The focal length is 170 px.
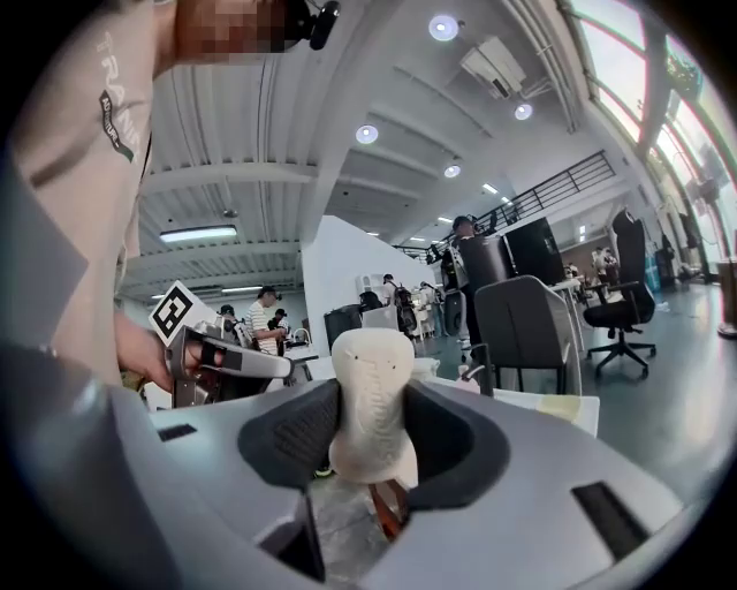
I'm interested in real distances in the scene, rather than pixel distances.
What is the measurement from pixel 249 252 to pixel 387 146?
16.721 ft

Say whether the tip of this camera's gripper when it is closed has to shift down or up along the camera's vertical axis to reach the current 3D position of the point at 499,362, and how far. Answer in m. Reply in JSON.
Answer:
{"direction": "down", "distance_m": 0.287}

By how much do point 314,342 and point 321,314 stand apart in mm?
492

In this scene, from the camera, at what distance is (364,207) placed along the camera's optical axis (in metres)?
7.035

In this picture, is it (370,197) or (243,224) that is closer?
(243,224)

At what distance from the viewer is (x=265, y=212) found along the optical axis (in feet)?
7.355

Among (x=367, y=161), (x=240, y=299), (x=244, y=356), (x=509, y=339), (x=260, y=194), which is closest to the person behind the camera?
(x=244, y=356)

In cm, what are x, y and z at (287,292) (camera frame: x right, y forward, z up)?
(-245.5, 479.9, 10.3)

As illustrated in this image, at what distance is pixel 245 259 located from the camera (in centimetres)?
350.4

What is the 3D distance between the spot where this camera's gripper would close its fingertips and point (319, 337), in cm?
287.2

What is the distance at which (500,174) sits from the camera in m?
4.512

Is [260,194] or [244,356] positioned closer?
[244,356]

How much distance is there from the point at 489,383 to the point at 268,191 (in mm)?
2771

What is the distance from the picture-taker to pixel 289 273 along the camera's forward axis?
448.3cm

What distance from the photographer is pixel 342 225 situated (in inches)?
165.40

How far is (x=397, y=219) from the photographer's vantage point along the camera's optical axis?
328.01 inches

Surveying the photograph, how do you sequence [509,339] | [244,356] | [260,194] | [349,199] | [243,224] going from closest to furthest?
[244,356]
[509,339]
[260,194]
[243,224]
[349,199]

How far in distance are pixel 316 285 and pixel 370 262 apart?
6.122 feet

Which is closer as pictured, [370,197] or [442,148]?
[442,148]

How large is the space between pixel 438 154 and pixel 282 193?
230.38 inches

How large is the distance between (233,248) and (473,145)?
25.278 feet

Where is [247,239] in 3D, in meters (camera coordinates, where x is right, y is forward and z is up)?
(-2.305, 2.751, 1.048)

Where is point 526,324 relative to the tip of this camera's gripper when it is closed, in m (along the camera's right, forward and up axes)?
(0.670, 0.489, -0.070)

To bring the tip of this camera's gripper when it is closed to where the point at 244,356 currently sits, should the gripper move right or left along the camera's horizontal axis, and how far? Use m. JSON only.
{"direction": "left", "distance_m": 0.131}

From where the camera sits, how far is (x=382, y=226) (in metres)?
8.470

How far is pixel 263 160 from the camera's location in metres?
1.390

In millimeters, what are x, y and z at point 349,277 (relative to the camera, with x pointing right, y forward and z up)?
(-503, 3955, 424)
